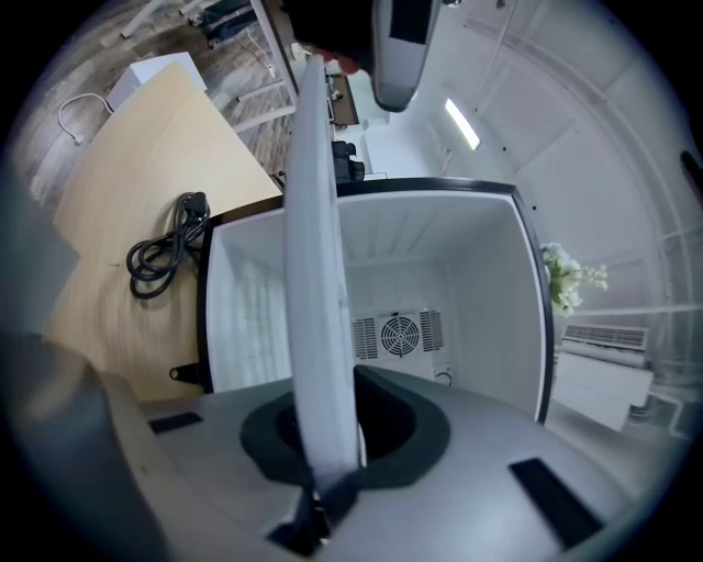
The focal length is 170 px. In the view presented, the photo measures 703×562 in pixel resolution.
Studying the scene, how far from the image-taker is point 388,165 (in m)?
3.160

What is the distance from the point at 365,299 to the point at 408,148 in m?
4.407

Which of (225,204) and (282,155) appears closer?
(225,204)

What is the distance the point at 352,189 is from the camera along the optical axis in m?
0.175

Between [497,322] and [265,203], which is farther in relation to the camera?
[497,322]

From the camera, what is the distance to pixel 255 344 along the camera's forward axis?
23.2 cm

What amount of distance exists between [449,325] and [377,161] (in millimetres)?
4023

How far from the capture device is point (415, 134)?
318.7 centimetres

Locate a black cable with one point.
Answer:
(165, 254)

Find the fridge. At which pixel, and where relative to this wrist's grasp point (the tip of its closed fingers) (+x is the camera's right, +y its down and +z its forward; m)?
(439, 263), offset (0.209, -0.097, 0.253)

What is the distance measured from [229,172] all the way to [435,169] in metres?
4.141

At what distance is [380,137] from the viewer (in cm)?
327.8

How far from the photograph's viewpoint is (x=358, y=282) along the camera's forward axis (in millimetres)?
367

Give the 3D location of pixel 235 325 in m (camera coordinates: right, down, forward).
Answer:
(-0.164, 0.060, 0.200)

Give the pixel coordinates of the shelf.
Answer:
[312, 274]

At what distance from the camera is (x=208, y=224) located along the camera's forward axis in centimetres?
18.6

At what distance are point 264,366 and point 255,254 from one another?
0.609 feet

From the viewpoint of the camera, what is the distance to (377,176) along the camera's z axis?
10.187 ft

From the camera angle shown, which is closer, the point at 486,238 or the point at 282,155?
the point at 486,238

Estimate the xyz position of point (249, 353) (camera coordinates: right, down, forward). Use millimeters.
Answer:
(-156, 108, 217)
